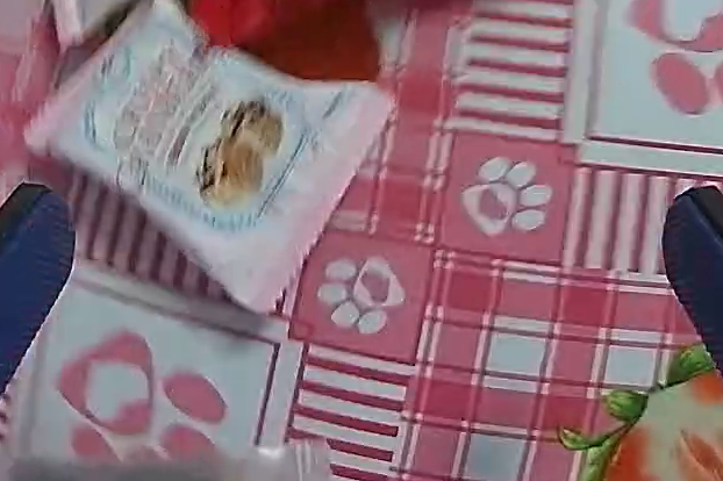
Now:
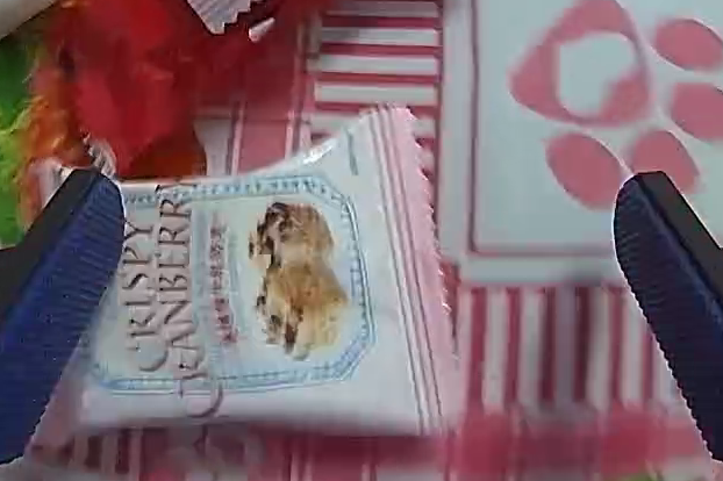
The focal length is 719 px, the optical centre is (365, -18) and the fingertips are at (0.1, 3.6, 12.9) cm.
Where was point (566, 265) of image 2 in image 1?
[661, 157]
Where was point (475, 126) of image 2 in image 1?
[599, 39]
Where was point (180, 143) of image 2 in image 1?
[359, 37]
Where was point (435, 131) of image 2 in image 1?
[567, 40]
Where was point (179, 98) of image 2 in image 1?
[359, 2]
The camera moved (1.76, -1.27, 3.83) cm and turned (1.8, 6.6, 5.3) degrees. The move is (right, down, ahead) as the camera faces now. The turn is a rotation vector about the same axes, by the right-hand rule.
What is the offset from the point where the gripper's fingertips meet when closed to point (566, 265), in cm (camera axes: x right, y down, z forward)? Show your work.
In image 1: (661, 157)
Lens distortion: too large to triangulate
Depth ≈ 12.5 cm
Right of the camera ≈ 3.8 cm
Down from the camera ≈ 5.4 cm
Offset = (right, down, depth) − fingertips = (3.8, 5.4, 12.5) − (0.1, 3.6, 12.9) = (3.7, 1.8, -0.4) cm
Between the fingers? maybe
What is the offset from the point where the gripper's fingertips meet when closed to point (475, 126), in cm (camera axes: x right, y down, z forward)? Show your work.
In image 1: (599, 39)
Lens distortion: small
Without the rotation = (599, 39) rotated by (-1.8, -6.6, -5.3) degrees = (516, 42)
Shift in y = 42 − 126 = -84 px
Pixels from centre = 42 − (-18) = 60 px
Depth = (focal length × move down − pixels from centre × move ahead) ÷ shift = (719 × (-1.27) − 60 × 3.83) ÷ (-84) = (-913.13 − 229.8) ÷ (-84) = -1142.93 ÷ (-84) = 13.6 cm
Right of the camera = (x − centre x) × depth ÷ focal length = (475 − 365) × 13.6 ÷ 719 = 2.1 cm
Down from the camera = (y − centre y) × depth ÷ focal length = (126 − (-18)) × 13.6 ÷ 719 = 2.7 cm
Offset = (right, down, depth) − fingertips = (2.1, 2.7, 13.6) − (0.1, 3.6, 12.9) = (2.0, -0.9, 0.7) cm
Between the fingers? maybe
